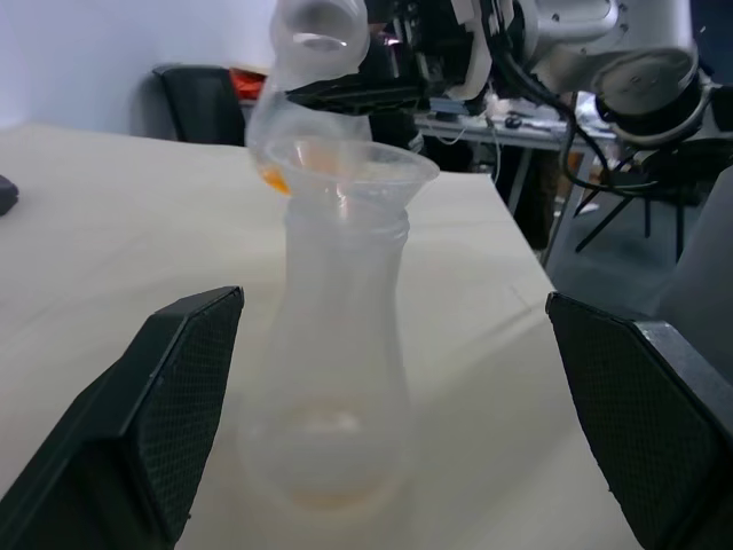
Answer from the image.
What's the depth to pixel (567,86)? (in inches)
Approximately 11.7 in
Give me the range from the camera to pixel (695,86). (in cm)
Approximately 29.5 cm
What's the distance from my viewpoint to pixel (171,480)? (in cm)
Approximately 6.5 cm
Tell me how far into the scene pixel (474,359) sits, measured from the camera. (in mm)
Approximately 316 mm
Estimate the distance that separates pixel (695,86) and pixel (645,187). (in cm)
Approximately 8.9 cm
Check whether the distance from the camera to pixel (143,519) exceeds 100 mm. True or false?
False
